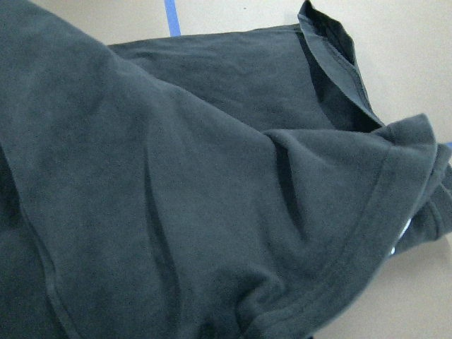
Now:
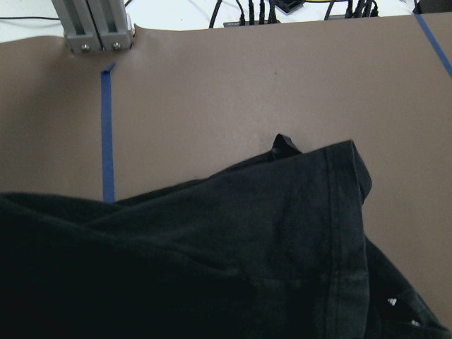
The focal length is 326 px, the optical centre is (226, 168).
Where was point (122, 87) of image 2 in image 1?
out of view
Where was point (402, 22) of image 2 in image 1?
out of view
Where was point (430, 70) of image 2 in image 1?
out of view
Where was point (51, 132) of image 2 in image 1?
out of view
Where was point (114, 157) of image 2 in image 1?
out of view
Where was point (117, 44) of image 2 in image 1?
out of view
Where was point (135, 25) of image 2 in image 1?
out of view
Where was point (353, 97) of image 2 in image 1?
out of view
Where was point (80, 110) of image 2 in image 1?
out of view
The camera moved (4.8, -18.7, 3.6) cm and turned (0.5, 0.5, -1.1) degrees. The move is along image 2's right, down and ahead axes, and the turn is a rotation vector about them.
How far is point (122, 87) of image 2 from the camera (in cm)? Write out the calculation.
Same point in image 1: out of view, so can't triangulate
Depth by eye ≈ 34.3 cm
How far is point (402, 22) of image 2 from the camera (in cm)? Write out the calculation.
Same point in image 1: out of view, so can't triangulate
Depth by eye ≈ 42.4 cm
